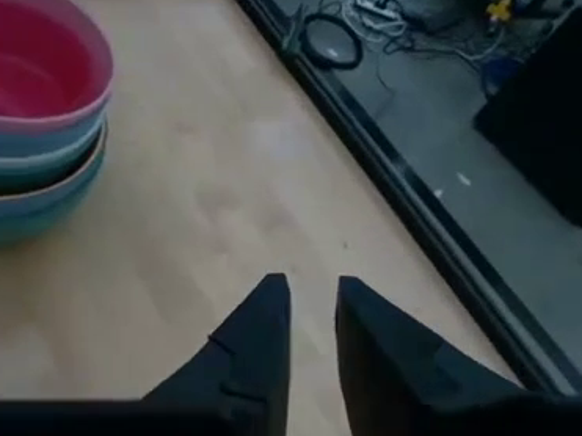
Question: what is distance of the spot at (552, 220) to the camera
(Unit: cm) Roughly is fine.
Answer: About 207 cm

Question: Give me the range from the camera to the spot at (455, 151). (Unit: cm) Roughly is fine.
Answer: About 208 cm

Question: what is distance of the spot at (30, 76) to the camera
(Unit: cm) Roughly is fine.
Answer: About 37 cm

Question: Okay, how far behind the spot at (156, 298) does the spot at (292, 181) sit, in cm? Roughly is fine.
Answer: About 13 cm

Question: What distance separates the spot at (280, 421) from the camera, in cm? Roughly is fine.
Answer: About 8 cm

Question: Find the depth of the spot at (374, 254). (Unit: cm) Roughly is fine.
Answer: About 54 cm

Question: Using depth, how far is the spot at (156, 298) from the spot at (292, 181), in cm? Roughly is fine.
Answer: About 21 cm

